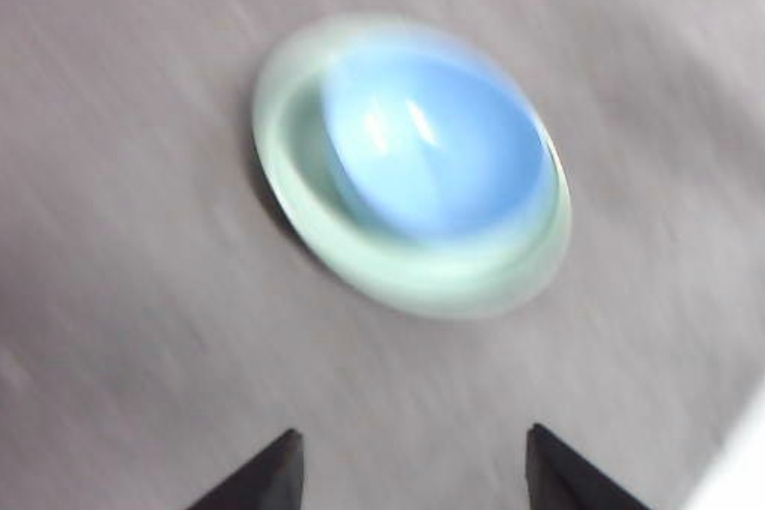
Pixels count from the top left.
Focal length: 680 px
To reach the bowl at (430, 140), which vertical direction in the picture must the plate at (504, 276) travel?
up

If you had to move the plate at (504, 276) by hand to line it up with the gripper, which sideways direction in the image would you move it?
left

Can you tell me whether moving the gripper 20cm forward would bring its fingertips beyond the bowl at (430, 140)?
no

